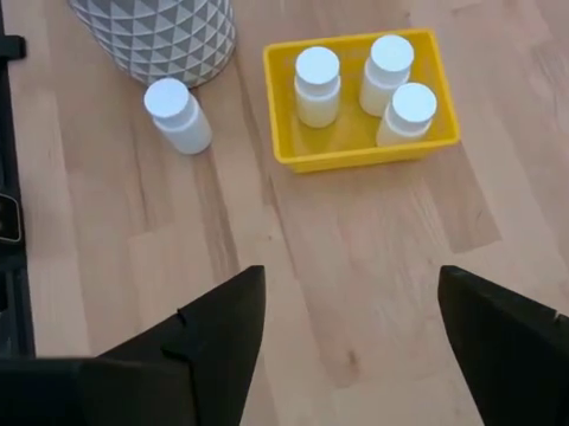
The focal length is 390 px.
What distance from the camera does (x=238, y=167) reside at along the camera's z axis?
0.368m

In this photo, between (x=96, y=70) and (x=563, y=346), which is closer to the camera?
(x=563, y=346)

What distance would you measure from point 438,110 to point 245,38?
0.700 ft

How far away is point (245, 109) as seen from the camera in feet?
1.258

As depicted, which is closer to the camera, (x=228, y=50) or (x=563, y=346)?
(x=563, y=346)

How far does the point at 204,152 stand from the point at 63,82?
0.168 metres

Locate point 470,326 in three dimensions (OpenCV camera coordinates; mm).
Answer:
(43, 26, 85)

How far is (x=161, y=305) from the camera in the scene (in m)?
0.340

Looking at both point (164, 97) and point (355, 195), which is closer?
point (164, 97)

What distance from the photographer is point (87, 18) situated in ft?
1.015

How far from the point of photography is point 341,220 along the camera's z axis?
34.8cm

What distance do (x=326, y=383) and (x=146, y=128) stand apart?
0.949ft

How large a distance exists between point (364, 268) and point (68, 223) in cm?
27.3

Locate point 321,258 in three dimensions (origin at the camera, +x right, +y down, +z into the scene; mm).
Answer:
(34, 41, 341)

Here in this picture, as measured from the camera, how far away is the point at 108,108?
0.394 meters

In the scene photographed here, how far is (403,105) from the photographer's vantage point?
29.1cm

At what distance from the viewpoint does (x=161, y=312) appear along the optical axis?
33.9 cm
